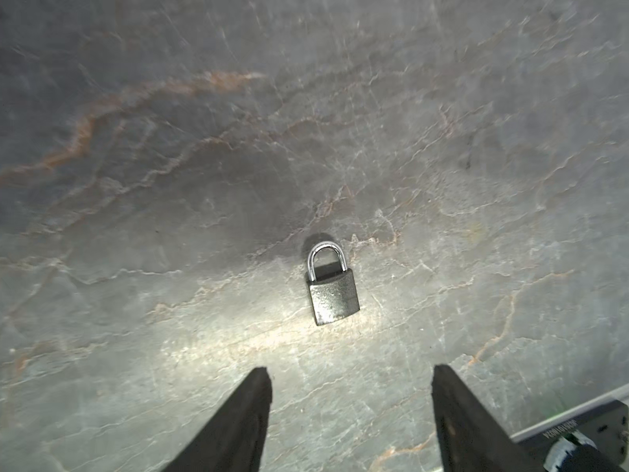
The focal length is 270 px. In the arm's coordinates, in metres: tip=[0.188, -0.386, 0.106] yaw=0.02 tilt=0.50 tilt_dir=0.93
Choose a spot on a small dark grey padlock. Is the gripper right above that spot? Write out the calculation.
Small dark grey padlock: pixel (332, 290)
Going straight down, the gripper lands at: (301, 301)
Error right in the image ≈ 0.018 m
Error up in the image ≈ 0.009 m
Image right, in the arm's axes = (cos(yaw), sin(yaw)) = (cos(0.02), sin(0.02)) = (1.000, 0.020)
Image up, in the arm's axes = (-sin(yaw), cos(yaw)) = (-0.020, 1.000)
Move = error right × image right + error up × image up = 0.018 × (1.000, 0.020) + 0.009 × (-0.020, 1.000) = (0.018, 0.009) m
Goal = tip + move = (0.188, -0.386) + (0.018, 0.009) = (0.206, -0.377) m
Distance to move = √(0.018² + 0.009²) = 0.02012 m
Lined up (within 0.02 m)? 0.02012 ≥ 0.02, so no
